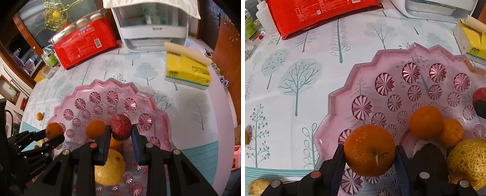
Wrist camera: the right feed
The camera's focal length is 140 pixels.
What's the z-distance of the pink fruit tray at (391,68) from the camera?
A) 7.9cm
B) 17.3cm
B

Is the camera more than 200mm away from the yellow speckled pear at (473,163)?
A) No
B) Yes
A

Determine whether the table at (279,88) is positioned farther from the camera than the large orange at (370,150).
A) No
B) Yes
B

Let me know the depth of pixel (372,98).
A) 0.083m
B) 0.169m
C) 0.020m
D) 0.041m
B

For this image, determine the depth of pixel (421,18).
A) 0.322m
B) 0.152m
A

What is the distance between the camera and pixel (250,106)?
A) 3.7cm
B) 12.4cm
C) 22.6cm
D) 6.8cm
C

